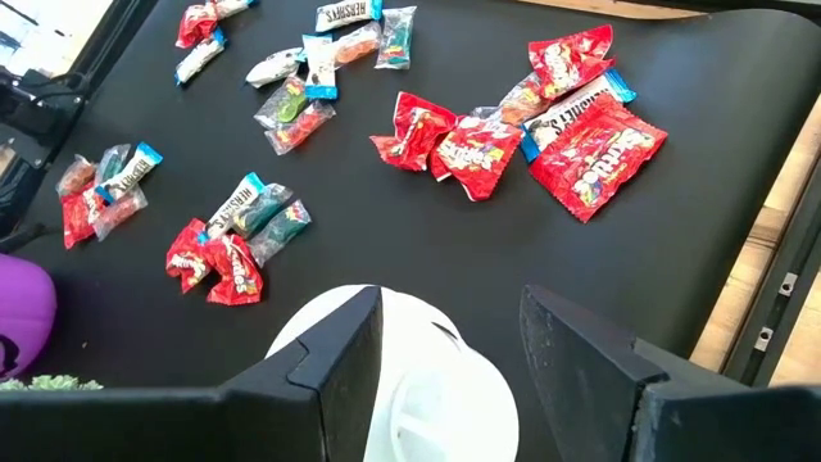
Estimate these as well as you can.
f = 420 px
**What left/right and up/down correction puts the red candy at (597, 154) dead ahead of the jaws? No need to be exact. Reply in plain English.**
122 millimeters to the right and 0 millimeters up to line up with the red candy at (597, 154).

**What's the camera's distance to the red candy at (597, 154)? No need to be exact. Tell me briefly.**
Roughly 309 millimeters from the viewpoint.

